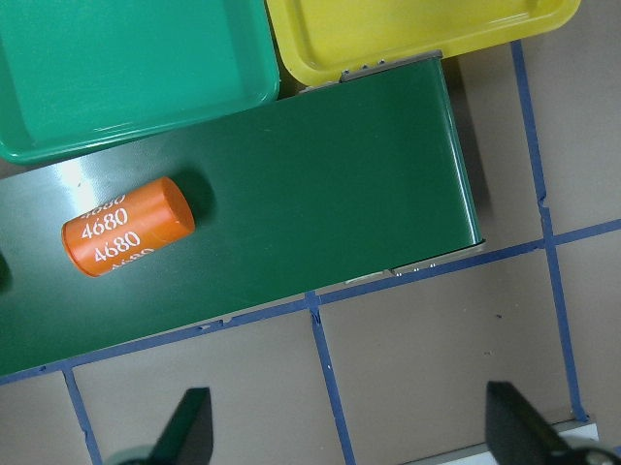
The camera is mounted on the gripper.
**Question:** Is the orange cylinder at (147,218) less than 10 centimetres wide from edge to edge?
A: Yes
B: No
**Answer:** A

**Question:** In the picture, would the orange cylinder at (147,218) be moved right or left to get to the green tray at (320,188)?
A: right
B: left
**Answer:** A

